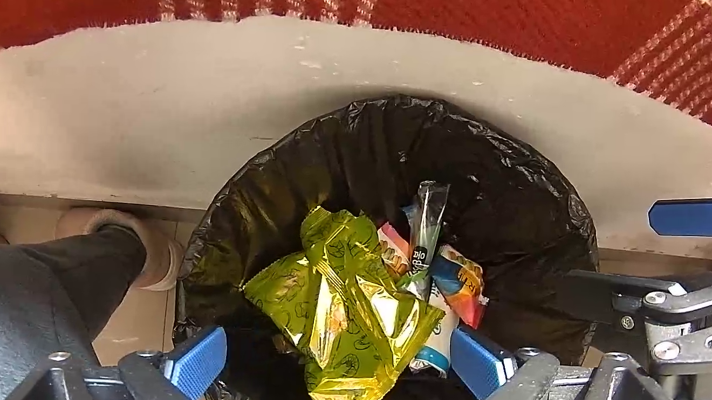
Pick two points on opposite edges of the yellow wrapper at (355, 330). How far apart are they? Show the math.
Physical size ≈ 13.4 cm
Edges: (295, 254), (395, 380)
Size in the image = √((395 − 295)² + (380 − 254)²) = 161 px
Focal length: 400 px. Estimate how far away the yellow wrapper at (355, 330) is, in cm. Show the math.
Depth = focal length × physical size ÷ size in the image = 400 × 13.4 ÷ 161 = 33.3 cm
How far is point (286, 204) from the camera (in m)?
0.31
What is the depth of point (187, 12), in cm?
13.7
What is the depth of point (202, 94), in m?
0.30
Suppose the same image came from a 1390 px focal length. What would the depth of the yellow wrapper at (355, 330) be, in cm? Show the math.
Depth = focal length × physical size ÷ size in the image = 1390 × 13.4 ÷ 161 = 115.7 cm
